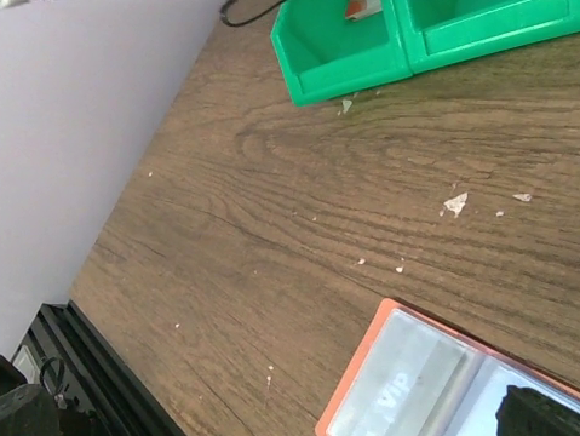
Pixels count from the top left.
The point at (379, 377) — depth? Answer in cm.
29.5 centimeters
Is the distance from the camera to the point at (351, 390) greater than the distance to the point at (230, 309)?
nope
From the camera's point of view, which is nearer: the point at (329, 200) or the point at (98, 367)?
the point at (329, 200)
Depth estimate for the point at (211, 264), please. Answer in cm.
47.2 centimeters
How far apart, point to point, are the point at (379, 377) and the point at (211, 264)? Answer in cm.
22.9 centimeters
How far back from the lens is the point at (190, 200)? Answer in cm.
55.1 centimeters
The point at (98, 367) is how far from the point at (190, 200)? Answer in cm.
22.6 centimeters
